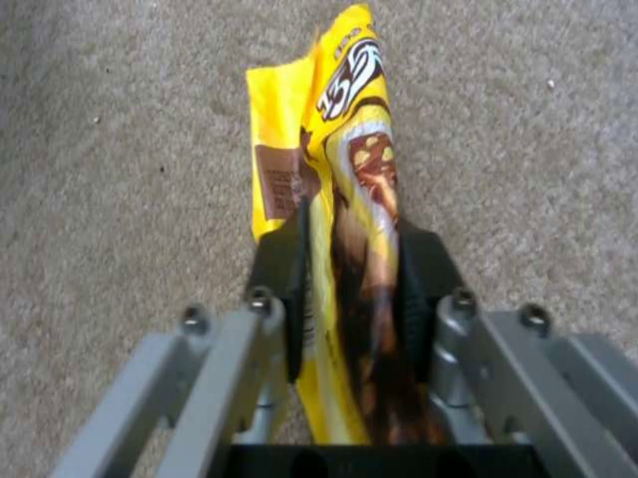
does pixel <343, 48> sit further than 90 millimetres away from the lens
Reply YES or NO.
YES.

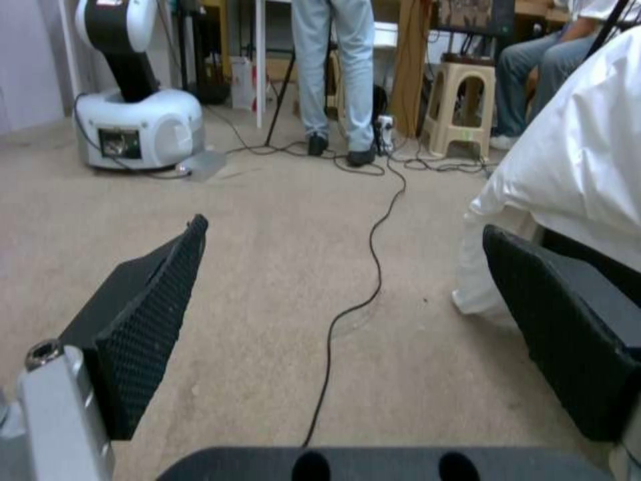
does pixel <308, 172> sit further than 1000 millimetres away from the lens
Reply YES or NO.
YES.

